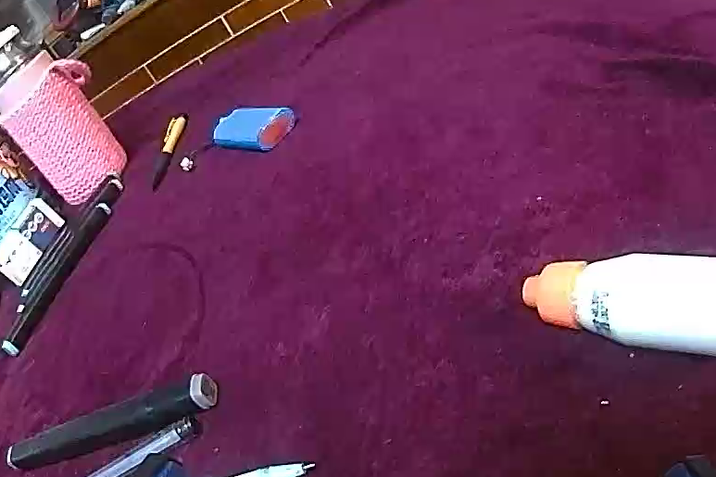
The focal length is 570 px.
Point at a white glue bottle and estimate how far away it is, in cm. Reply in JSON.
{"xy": [673, 303], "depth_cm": 14.5}
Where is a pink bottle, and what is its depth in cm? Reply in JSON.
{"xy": [45, 111], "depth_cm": 39.6}
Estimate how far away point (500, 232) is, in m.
0.223
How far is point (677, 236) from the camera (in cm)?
18.7
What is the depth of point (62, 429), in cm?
23.3
